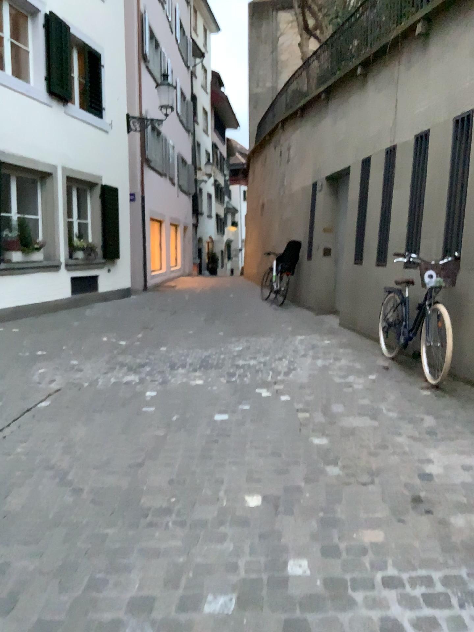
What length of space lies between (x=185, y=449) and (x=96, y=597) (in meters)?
1.50

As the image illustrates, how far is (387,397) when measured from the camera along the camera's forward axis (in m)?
4.51

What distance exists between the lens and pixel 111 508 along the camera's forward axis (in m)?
2.68

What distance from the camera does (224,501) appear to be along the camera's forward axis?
2.73m

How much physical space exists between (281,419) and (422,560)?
1.90 metres

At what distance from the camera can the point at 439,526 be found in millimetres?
2432

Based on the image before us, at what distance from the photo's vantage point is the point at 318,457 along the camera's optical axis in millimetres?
3275

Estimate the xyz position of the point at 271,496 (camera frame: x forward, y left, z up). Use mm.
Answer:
(2770, -186, -979)

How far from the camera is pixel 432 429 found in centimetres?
370

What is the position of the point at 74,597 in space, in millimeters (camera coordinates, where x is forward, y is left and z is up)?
(1983, 606, -1080)

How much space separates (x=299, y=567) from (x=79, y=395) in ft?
10.3

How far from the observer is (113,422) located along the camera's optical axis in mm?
4047

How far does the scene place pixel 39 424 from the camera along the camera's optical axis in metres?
4.05

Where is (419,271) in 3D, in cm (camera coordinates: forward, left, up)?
(489, -170, 35)

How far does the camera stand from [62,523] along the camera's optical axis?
2.54 meters

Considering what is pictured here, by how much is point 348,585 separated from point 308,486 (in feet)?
2.81
